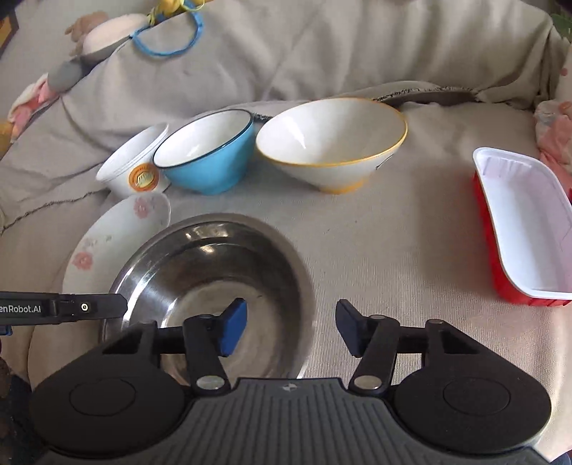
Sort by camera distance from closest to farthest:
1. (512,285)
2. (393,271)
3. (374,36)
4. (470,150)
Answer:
1. (512,285)
2. (393,271)
3. (470,150)
4. (374,36)

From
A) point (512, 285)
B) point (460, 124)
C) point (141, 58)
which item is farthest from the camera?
point (141, 58)

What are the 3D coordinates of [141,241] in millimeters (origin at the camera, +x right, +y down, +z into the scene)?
(-184, -1, 292)

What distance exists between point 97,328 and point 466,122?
0.565 meters

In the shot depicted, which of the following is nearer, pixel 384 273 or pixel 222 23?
pixel 384 273

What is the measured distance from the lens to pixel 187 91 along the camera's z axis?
1.506ft

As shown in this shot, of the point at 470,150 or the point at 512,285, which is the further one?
the point at 470,150

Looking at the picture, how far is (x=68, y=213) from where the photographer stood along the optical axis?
479mm

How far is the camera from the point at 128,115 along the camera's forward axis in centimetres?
48.3

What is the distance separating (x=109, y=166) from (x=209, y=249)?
0.320 metres

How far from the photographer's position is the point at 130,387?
48mm

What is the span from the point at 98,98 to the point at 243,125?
0.458 metres

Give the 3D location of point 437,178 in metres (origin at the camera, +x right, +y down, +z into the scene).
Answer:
(0.153, -0.067, 0.244)

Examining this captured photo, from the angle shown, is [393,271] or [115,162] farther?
[115,162]

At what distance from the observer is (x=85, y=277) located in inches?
11.03

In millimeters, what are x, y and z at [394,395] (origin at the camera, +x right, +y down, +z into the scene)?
(24, 36, 51)

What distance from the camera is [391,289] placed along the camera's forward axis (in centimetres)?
18.6

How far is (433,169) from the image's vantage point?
0.253 m

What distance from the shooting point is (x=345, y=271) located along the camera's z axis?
0.206 meters

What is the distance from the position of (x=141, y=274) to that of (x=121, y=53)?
0.546 meters

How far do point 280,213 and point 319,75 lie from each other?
1.076 feet

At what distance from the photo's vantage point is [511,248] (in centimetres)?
17.5

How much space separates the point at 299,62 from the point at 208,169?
29.9 cm
